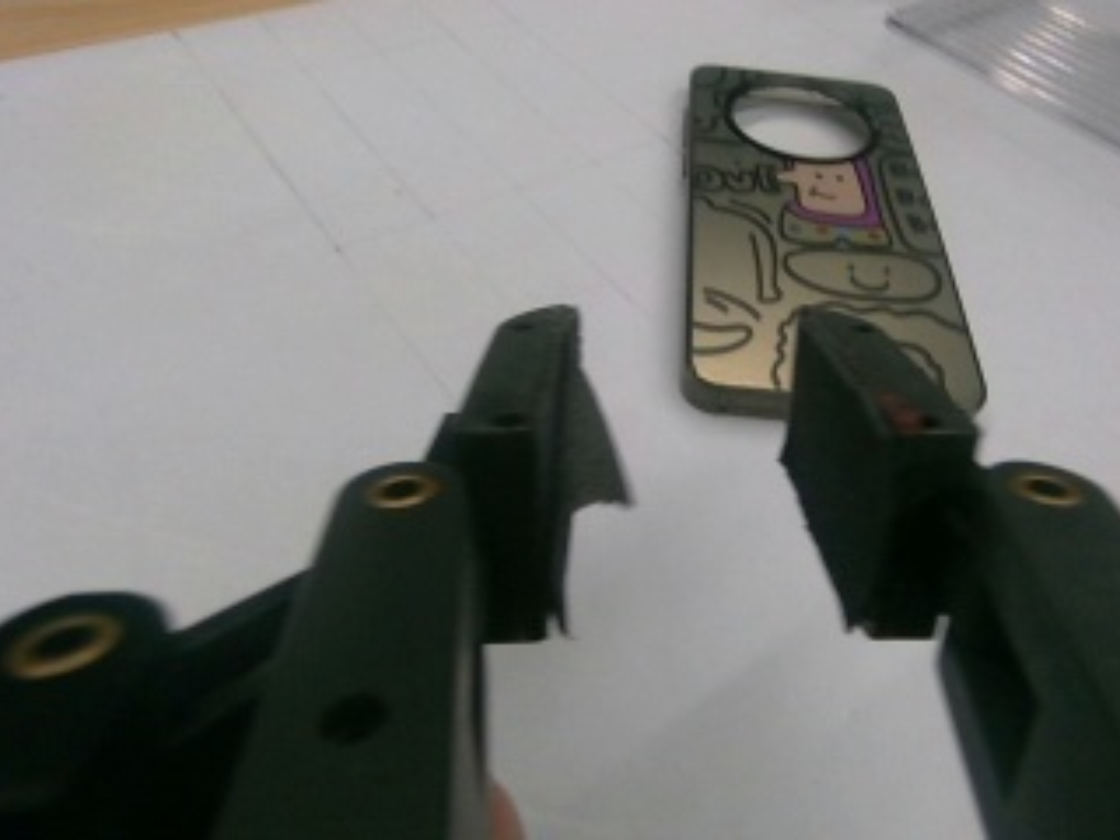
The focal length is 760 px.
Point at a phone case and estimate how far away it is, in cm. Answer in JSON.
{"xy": [820, 246], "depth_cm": 22.4}
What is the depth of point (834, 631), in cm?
16.1
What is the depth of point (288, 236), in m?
0.221
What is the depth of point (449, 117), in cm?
26.8
